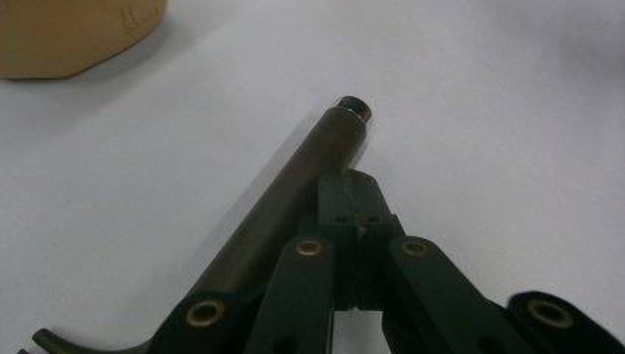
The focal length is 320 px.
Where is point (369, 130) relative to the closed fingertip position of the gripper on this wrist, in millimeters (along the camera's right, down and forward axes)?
(15, -28, 27)

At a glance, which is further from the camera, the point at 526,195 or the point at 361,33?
the point at 361,33

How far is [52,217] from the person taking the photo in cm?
9.4

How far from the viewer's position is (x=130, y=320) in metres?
0.085

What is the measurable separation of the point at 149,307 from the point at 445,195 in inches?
4.45

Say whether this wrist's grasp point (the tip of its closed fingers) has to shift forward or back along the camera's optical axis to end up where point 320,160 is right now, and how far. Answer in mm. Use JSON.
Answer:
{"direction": "back", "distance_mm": 22}

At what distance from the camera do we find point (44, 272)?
0.086m

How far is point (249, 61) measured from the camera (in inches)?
5.78

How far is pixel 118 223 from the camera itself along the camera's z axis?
9.7cm

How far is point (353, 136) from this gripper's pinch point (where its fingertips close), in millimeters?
24

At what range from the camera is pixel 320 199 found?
0.079m

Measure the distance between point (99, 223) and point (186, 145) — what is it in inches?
1.48

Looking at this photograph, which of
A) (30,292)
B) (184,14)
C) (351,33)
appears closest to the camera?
(30,292)

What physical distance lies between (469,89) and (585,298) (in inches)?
4.33

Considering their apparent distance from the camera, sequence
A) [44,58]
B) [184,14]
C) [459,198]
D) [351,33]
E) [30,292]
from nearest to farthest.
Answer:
1. [30,292]
2. [44,58]
3. [459,198]
4. [184,14]
5. [351,33]

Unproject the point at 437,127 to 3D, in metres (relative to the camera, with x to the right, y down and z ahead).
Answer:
(0.059, -0.024, 0.152)

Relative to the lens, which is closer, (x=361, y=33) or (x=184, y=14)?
(x=184, y=14)

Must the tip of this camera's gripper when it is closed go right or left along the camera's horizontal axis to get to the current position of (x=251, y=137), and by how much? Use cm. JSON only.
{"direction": "left", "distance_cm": 3.4}

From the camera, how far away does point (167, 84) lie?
129 mm

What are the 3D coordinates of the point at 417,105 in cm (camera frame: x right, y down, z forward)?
(5.2, -3.5, 15.8)

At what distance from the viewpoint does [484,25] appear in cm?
21.7

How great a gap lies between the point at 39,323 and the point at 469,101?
0.632ft

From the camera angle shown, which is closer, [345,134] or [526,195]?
[345,134]

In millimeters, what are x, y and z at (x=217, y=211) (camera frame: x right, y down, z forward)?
(-32, 11, 106)

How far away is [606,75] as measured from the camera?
0.218 m

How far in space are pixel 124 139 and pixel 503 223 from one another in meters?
0.150

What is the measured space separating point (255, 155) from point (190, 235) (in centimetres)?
3.8
